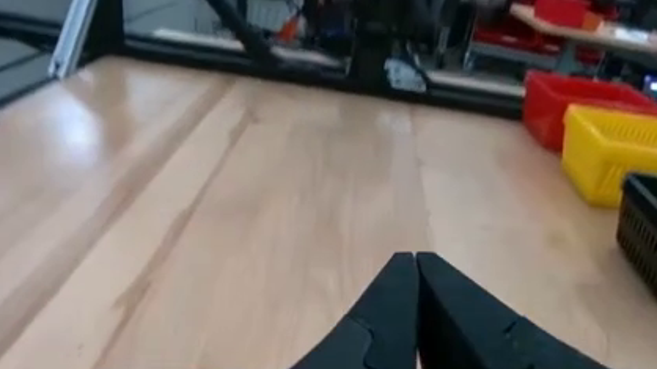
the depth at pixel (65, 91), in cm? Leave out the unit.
57.0

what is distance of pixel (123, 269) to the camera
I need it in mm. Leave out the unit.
325

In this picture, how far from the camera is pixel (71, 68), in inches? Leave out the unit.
24.8

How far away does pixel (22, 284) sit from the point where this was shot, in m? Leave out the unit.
0.303

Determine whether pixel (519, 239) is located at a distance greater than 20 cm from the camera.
yes

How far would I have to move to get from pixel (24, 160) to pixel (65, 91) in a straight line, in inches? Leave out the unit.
6.6

